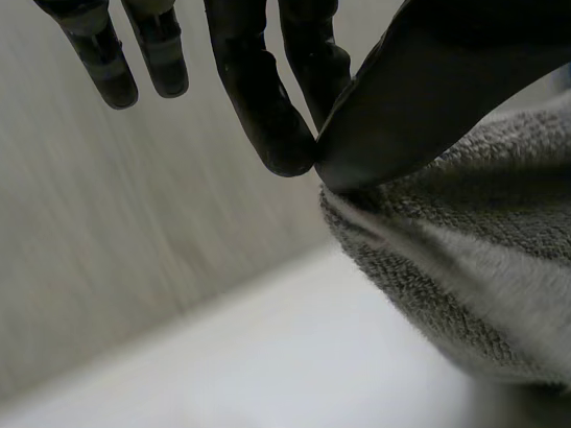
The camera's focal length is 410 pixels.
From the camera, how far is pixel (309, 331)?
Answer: 47.6 cm
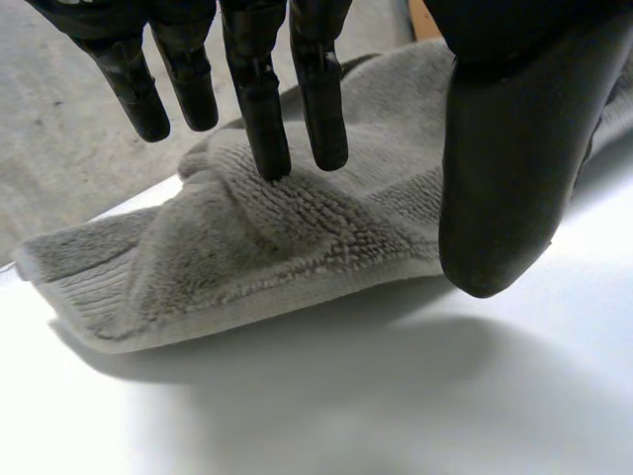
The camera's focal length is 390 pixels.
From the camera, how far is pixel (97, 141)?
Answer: 60.3 cm
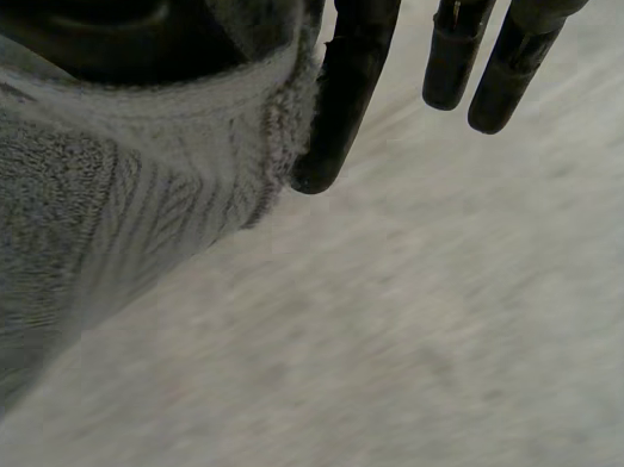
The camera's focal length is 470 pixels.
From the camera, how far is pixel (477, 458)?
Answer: 53.6 cm
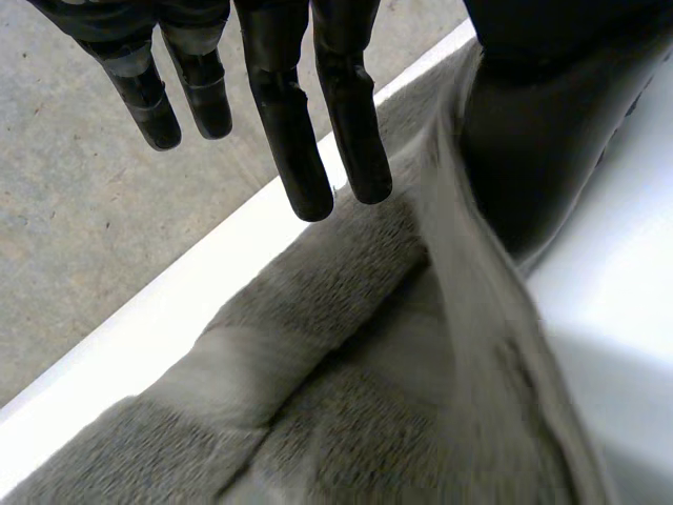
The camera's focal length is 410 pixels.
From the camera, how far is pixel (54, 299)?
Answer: 56.0 cm
